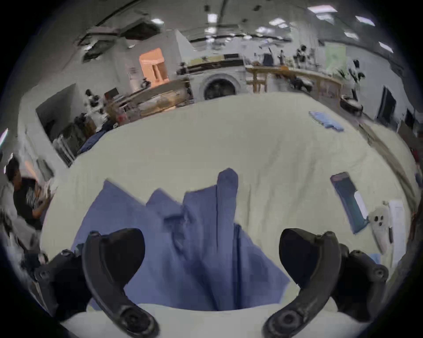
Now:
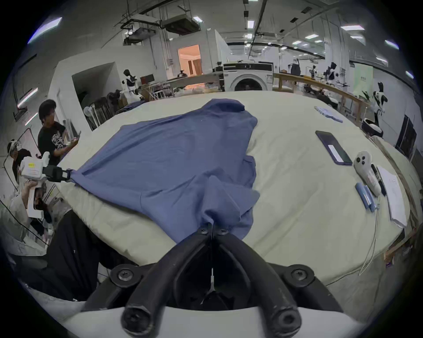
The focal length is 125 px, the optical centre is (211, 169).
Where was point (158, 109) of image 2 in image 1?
[116, 152]
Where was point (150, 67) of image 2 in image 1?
[113, 81]
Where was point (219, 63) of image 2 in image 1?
[183, 64]
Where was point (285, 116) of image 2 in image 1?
[285, 151]
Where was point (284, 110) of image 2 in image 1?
[279, 133]
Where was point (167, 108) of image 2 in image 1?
[126, 148]
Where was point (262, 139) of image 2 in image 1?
[265, 229]
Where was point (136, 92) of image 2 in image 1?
[101, 112]
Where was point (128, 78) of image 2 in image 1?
[91, 98]
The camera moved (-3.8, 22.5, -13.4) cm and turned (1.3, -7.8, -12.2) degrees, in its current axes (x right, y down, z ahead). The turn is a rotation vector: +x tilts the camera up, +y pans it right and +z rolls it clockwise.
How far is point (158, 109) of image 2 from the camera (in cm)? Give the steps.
In image 1: (116, 152)
Lens distortion: too large to triangulate
Depth: about 73.3 cm
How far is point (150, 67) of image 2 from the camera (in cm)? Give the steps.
In image 1: (113, 81)
Lens distortion: too large to triangulate
Depth: about 426.9 cm
